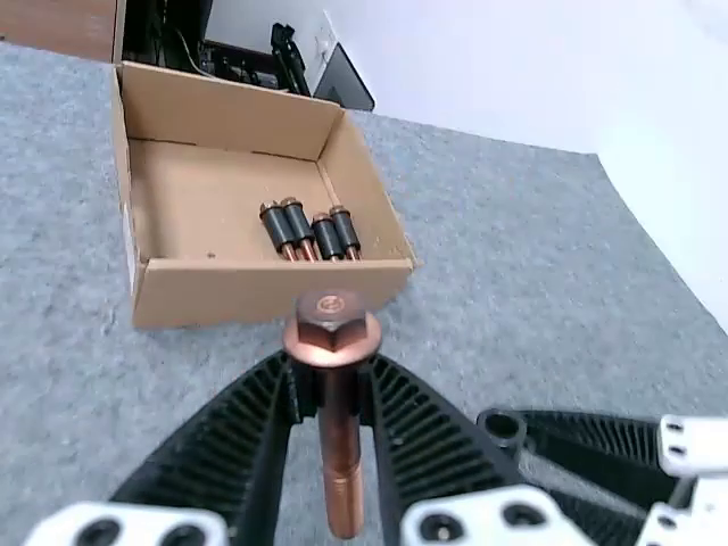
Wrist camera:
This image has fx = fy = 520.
- From the camera, how far is point column 91, row 397?
- The depth is 30.5 centimeters.
- Give me the depth of point column 203, row 387.
- I'd say 33.0 centimeters.
- Now find how far point column 91, row 397 is from point column 700, row 109.
- It's about 69.3 centimeters.
